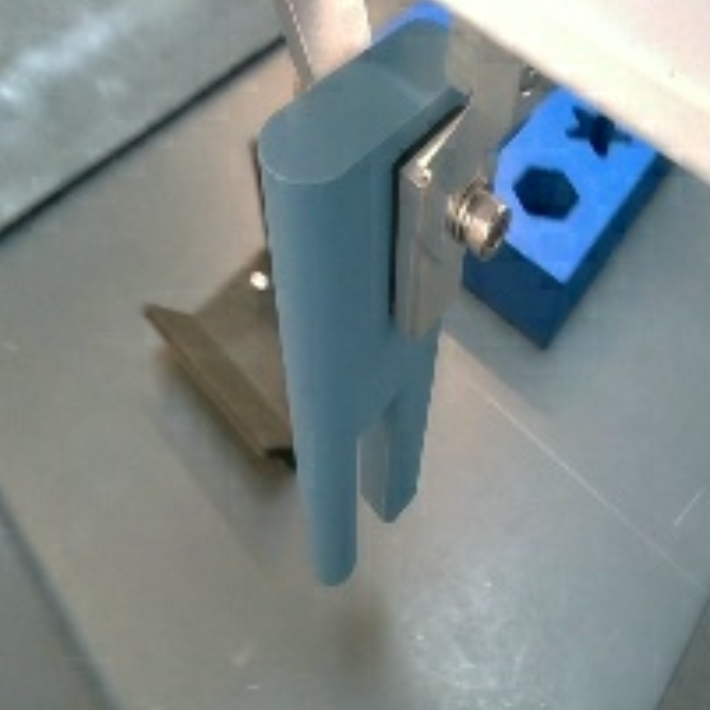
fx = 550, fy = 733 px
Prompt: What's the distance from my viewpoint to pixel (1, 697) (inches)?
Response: 9.7

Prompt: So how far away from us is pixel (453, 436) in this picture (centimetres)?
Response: 34.1

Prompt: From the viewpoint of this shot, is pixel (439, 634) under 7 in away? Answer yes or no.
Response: No.

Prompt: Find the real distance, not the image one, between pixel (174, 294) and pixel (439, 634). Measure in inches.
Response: 10.1

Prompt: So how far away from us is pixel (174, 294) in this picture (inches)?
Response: 16.0

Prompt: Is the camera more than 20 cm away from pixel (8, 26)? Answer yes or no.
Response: Yes.

